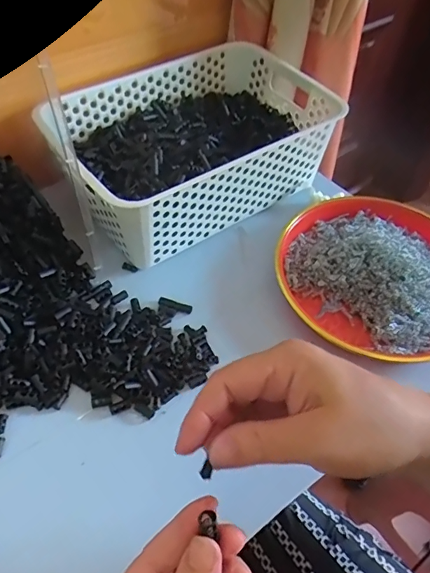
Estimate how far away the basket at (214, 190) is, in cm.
54.2
